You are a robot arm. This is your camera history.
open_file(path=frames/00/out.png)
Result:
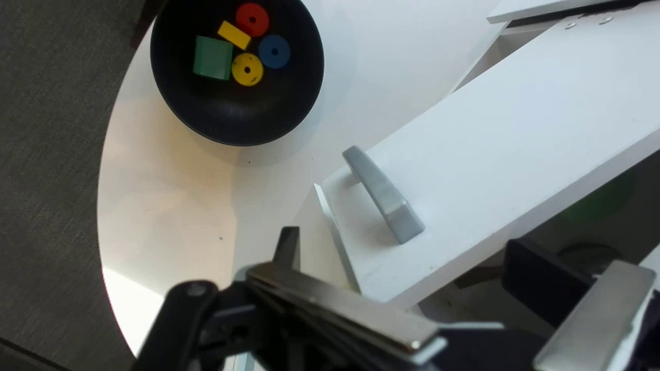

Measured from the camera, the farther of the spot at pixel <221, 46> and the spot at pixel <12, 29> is the spot at pixel <12, 29>.
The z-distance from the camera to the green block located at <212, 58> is sixteen inches.
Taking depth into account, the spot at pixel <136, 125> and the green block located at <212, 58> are five inches apart.
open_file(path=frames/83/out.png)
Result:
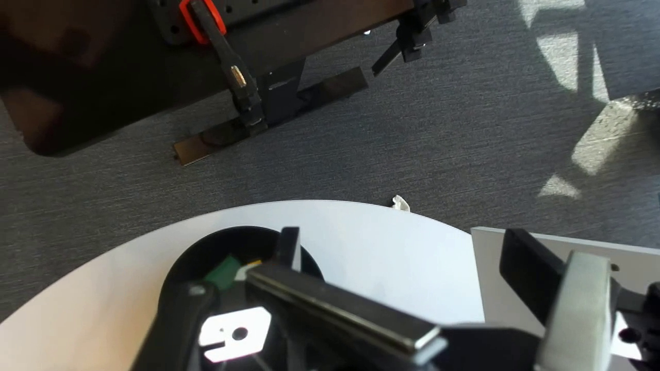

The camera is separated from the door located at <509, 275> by six inches.
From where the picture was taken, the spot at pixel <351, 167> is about forty-seven inches away.
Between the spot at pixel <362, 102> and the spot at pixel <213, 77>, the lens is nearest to the spot at pixel <213, 77>.
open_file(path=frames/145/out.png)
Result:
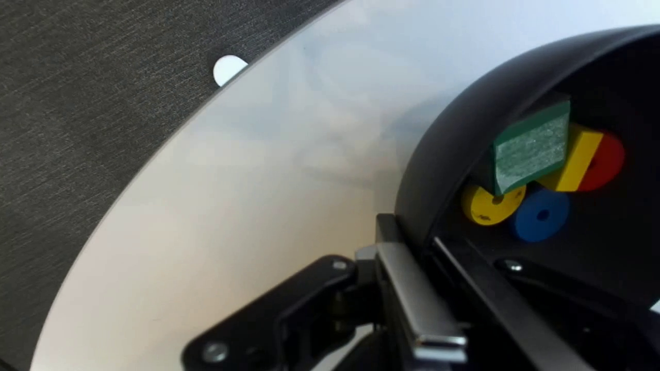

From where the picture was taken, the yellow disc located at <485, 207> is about seven inches away.
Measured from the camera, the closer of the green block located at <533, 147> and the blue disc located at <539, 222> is the green block.
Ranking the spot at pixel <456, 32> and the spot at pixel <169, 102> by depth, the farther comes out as the spot at pixel <169, 102>.
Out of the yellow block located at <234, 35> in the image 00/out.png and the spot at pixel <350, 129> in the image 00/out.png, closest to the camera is the yellow block located at <234, 35> in the image 00/out.png.
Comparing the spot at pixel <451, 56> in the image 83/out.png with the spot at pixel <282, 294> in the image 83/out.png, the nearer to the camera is the spot at pixel <282, 294> in the image 83/out.png.
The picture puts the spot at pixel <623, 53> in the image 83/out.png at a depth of fifty-three inches.
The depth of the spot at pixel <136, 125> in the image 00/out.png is eighteen inches.
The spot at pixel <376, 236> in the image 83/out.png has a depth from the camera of nineteen inches.
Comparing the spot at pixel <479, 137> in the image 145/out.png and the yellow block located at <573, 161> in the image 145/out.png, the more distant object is the yellow block located at <573, 161> in the image 145/out.png.
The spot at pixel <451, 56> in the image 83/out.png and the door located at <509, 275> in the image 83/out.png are forty-eight inches apart.
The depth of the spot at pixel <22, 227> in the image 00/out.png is forty-six inches.
